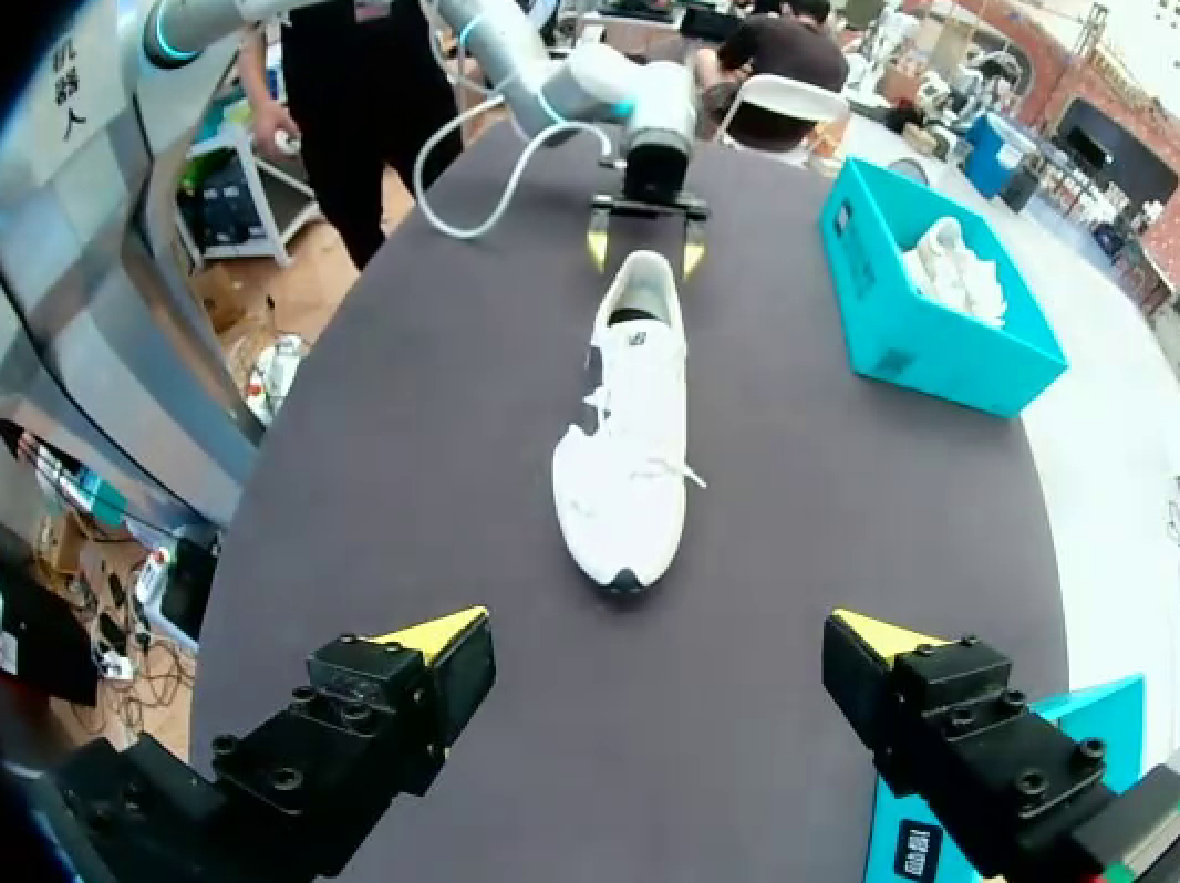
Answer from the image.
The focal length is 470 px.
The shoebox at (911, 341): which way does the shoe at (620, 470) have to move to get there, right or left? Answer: right
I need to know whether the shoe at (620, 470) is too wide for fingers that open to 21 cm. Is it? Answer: no
